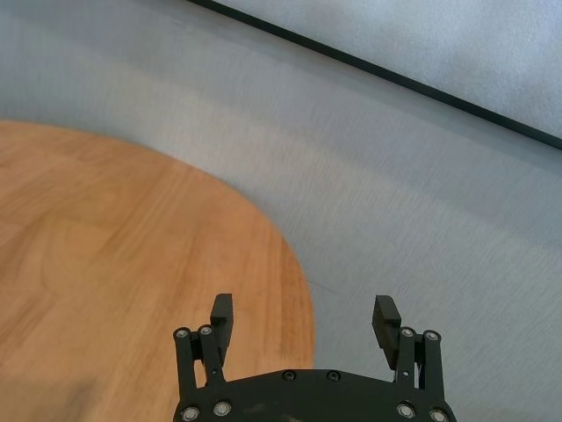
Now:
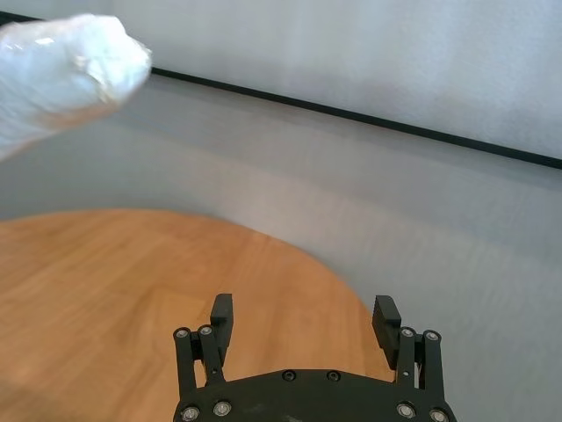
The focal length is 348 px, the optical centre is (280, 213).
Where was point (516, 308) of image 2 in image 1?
[425, 249]
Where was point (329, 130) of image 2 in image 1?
[265, 51]
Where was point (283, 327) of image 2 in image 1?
[199, 262]
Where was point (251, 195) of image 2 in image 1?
[172, 119]
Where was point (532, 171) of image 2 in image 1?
[460, 120]
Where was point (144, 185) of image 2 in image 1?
[40, 96]
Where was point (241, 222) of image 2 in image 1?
[160, 149]
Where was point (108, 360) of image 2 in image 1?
out of view
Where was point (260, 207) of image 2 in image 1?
[182, 133]
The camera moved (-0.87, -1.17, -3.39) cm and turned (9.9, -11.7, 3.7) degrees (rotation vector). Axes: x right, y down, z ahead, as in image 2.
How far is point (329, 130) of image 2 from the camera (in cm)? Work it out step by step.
Same point in image 1: (265, 51)
Lens distortion: small
Without the rotation = (265, 51) rotated by (-9.9, 11.7, -3.7) degrees = (327, 117)
Shift in y = 117 - 130 = -13 px
Pixels from centre = 117 - 213 = -96 px
Depth = (focal length × move down - pixels from centre × move ahead) / shift = (348 × (-1.17) - (-96) × (-3.39)) / (-13) = (-407.16 - 325.44) / (-13) = -732.6 / (-13) = 56.4 cm
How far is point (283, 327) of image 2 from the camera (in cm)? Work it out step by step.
Same point in image 1: (199, 262)
Lens distortion: small
Without the rotation = (199, 262) rotated by (-9.9, 11.7, -3.7) degrees = (275, 327)
Shift in x = 275 - 283 = -8 px, too small to triangulate
Estimated depth ≈ 41.8 cm
